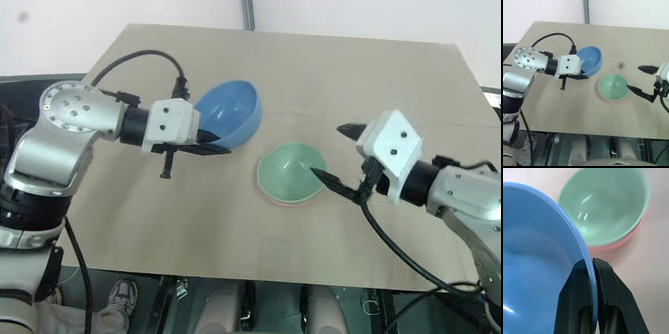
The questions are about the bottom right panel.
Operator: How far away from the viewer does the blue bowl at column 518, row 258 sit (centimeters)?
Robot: 13.6
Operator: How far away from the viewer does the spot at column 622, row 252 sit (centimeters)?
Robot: 22.6
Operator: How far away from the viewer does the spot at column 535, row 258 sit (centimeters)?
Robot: 13.0
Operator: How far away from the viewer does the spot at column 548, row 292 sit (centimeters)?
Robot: 12.3
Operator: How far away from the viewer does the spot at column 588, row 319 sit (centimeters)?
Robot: 6.0
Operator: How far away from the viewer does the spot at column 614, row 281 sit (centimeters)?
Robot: 6.7
